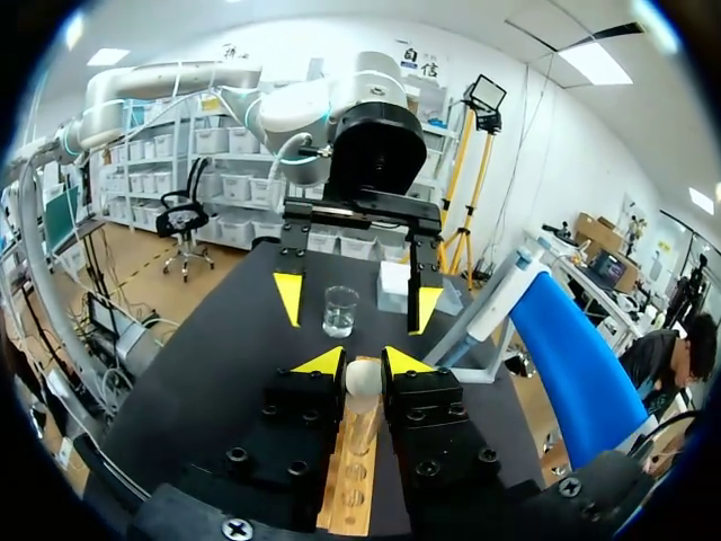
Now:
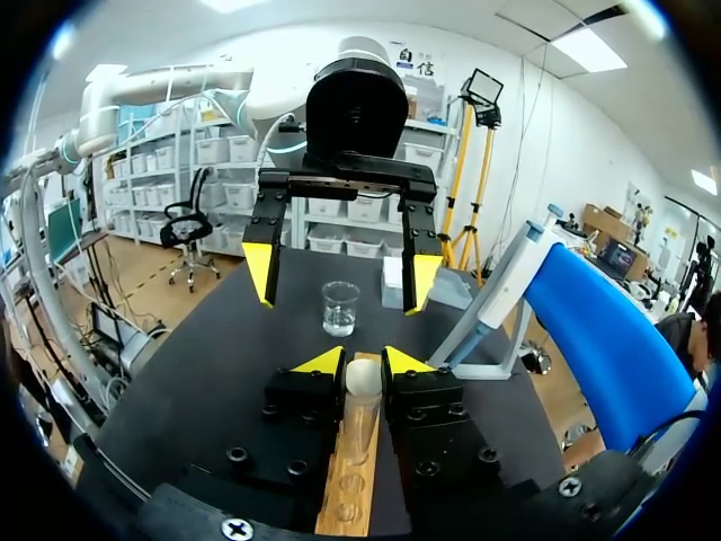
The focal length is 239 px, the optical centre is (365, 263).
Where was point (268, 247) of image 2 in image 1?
[298, 278]
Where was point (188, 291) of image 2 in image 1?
[182, 281]
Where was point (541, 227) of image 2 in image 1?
[529, 257]
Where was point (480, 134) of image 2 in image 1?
[479, 139]
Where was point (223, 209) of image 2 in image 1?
[219, 199]
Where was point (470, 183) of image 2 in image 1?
[466, 186]
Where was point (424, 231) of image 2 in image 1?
[428, 265]
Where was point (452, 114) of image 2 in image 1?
[453, 117]
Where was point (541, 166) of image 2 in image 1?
[537, 173]
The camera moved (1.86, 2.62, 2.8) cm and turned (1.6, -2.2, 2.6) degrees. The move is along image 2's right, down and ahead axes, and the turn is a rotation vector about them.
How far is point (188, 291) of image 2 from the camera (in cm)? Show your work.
Same point in image 1: (182, 281)
Lens distortion: too large to triangulate
Depth by eye ≈ 156.9 cm
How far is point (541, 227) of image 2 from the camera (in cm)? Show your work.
Same point in image 1: (529, 257)
Lens distortion: too large to triangulate
Depth by eye ≈ 18.0 cm
